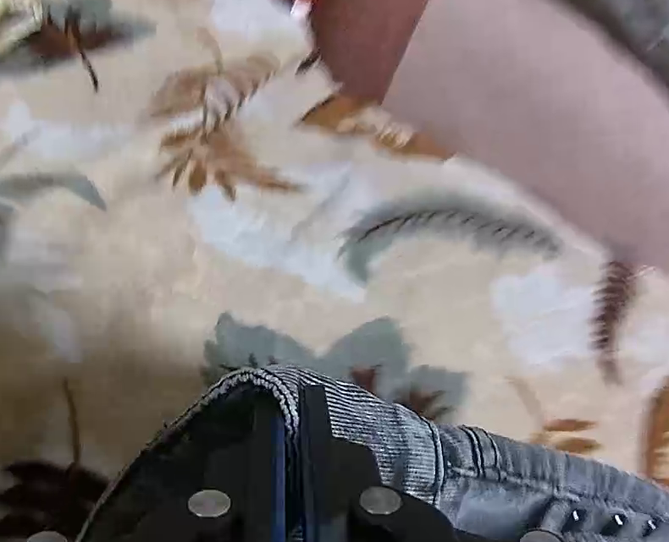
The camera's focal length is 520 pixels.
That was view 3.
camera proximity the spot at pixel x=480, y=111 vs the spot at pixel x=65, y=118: the spot at pixel x=65, y=118
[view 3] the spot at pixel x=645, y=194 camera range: 0.446 m
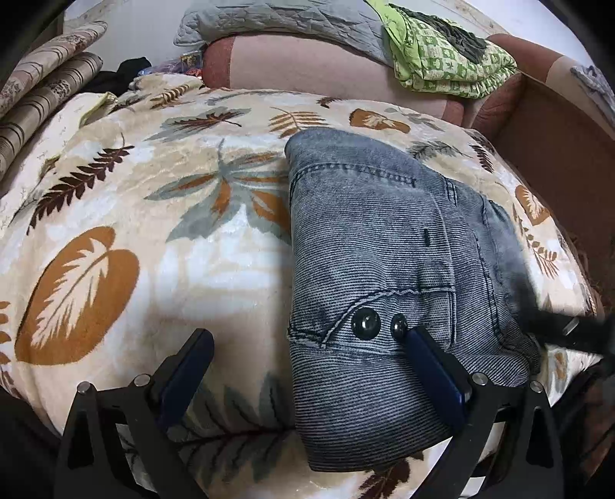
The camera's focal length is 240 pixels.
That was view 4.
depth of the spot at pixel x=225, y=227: 0.165 m
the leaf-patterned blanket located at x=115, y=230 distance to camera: 0.147 m
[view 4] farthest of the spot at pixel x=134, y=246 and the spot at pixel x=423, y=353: the spot at pixel x=134, y=246
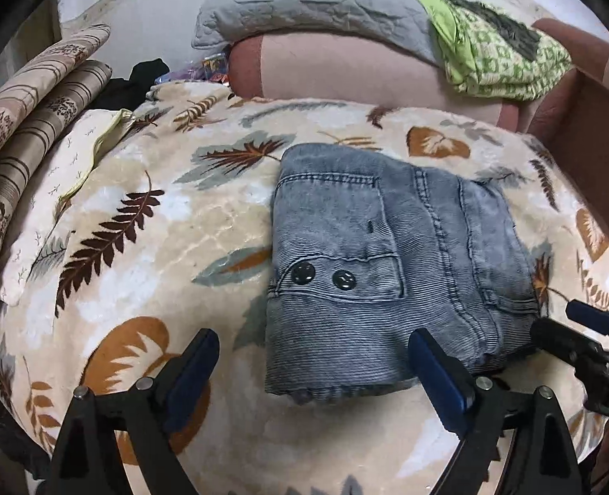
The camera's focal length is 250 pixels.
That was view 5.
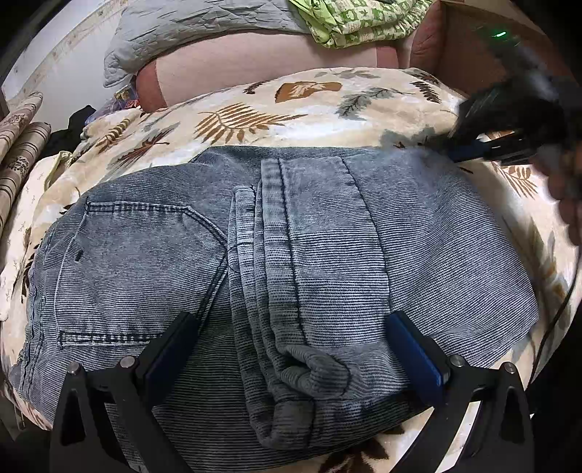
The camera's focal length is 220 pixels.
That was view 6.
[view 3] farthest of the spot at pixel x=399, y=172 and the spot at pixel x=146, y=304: the spot at pixel x=399, y=172
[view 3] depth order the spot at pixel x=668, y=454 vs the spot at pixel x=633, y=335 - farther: the spot at pixel x=633, y=335
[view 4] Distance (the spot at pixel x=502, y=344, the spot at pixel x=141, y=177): 0.342 m
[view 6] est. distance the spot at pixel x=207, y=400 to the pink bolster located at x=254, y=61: 0.659 m
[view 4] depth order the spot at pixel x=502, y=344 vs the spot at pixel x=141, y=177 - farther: the spot at pixel x=141, y=177
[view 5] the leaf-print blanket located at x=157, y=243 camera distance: 0.218 m
